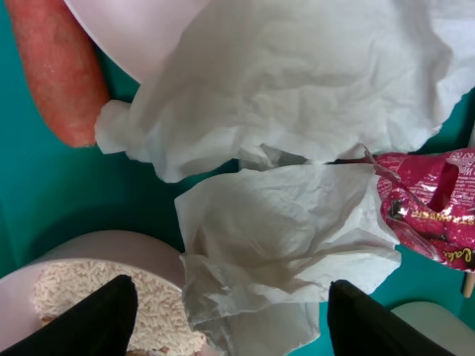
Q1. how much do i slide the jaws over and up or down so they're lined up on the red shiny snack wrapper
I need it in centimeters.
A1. right: 10.5 cm and up: 0.2 cm

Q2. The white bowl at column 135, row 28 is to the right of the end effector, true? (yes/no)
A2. no

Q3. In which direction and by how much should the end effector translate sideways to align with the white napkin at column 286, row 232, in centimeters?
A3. right: 2.2 cm

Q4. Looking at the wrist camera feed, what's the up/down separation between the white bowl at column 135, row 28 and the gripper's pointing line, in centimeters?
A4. up: 7.0 cm

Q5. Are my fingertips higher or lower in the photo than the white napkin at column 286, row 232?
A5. lower

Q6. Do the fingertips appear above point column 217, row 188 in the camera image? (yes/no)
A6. no

